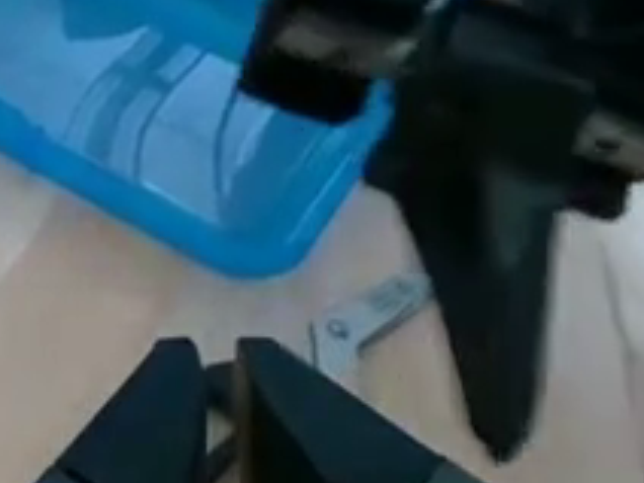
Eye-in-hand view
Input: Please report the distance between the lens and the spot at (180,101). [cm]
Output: Roughly 37.2 cm
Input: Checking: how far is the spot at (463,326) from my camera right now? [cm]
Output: Roughly 21.0 cm
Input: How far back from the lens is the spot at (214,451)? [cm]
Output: Roughly 24.4 cm
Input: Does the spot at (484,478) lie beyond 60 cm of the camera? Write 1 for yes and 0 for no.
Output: 0
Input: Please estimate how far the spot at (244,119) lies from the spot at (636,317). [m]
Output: Roughly 0.157 m
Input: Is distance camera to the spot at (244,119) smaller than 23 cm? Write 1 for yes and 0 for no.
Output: 0
